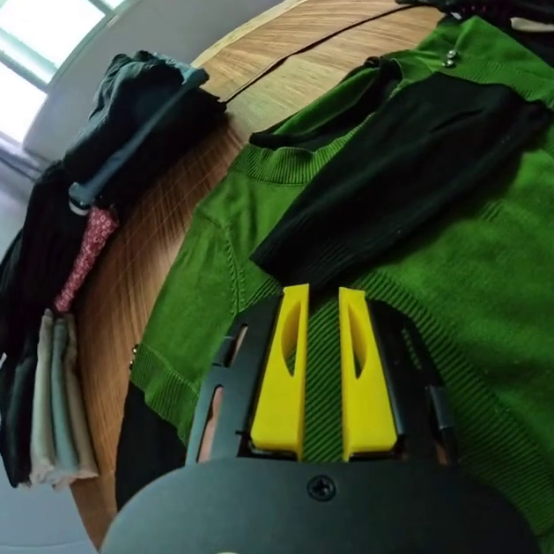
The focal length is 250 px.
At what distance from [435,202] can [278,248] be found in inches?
5.67

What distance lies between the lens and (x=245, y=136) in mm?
375

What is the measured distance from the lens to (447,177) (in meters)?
0.175

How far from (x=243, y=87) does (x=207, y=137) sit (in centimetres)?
15.1

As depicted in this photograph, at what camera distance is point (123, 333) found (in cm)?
38.7

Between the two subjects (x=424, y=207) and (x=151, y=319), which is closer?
(x=424, y=207)

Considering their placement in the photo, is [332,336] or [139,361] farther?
[139,361]

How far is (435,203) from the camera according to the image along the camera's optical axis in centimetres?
17.4

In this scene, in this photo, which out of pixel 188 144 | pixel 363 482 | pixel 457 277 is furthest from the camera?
pixel 188 144

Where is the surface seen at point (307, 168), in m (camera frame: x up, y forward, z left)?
(0.123, 0.267, -0.032)

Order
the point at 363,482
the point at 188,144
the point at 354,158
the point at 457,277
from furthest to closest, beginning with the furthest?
1. the point at 188,144
2. the point at 354,158
3. the point at 457,277
4. the point at 363,482

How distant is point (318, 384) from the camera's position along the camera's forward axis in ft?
0.586

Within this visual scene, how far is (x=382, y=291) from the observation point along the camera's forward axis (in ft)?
0.576

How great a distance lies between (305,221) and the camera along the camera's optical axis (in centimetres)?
21.8

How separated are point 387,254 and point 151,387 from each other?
12.33 inches

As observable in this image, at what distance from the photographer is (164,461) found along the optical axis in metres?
0.245

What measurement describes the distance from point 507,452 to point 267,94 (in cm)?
58.2

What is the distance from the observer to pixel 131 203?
0.531m

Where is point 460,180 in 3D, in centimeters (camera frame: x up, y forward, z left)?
(8.8, 16.7, -15.3)

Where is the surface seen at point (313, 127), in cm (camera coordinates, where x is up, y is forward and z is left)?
(19.5, 28.8, -4.1)

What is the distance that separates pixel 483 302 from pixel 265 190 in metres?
0.254

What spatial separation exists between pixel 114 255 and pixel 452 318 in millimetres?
612
